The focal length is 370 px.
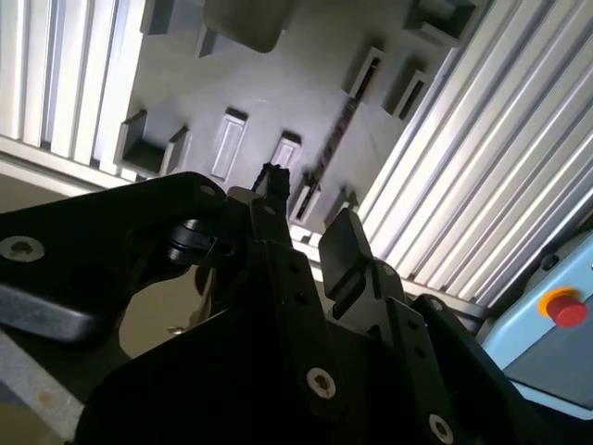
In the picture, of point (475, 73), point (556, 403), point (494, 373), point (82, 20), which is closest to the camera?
point (494, 373)

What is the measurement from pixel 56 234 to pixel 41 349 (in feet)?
0.072

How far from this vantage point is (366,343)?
8.6cm

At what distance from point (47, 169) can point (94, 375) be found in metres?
0.324

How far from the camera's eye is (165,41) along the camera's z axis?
0.261 metres

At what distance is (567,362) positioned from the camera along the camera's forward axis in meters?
0.391

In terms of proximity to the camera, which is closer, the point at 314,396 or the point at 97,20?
the point at 314,396

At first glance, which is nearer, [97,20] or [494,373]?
[494,373]

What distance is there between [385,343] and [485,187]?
29.2 cm

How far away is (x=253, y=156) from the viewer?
30.2cm

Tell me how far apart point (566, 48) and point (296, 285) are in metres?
0.314

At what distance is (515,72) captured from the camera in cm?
28.1

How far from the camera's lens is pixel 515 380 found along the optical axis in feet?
1.316

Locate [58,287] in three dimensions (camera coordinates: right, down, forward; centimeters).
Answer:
(-4.0, 1.1, 6.1)

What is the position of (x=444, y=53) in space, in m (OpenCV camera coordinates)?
(0.110, -0.124, 0.268)

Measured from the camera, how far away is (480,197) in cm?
33.2

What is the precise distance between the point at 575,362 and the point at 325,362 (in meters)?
0.458

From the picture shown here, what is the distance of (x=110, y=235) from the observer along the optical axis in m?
0.076

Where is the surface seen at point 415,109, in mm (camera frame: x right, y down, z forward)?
(89, -83, 271)

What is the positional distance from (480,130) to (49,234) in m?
0.317

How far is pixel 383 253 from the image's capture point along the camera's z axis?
1.187 ft

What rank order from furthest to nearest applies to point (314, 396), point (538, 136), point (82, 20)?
point (538, 136) → point (82, 20) → point (314, 396)
